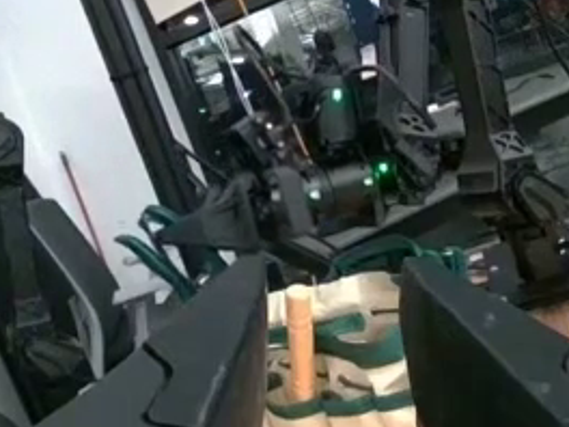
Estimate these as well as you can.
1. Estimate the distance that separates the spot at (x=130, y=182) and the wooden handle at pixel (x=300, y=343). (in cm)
About 320.6 cm
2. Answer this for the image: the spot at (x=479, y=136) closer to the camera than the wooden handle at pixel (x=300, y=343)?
No
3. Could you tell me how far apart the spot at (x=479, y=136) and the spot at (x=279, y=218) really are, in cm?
About 26.8 cm
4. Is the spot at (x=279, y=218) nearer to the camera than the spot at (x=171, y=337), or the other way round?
The spot at (x=171, y=337)
